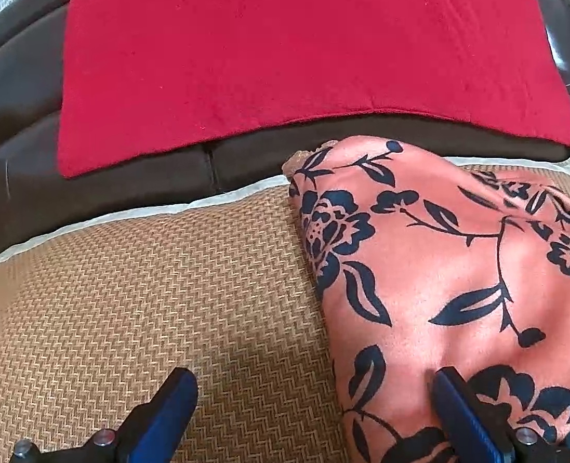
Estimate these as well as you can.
Query: Give a pixel on a red cloth, and its distance along the optical axis in mm. Answer in JSON.
Result: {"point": [302, 41], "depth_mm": 369}
Query: Where in the image do you see a woven tan mat, and how far from the camera (in mm)? Answer in JSON.
Result: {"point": [132, 301], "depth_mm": 233}
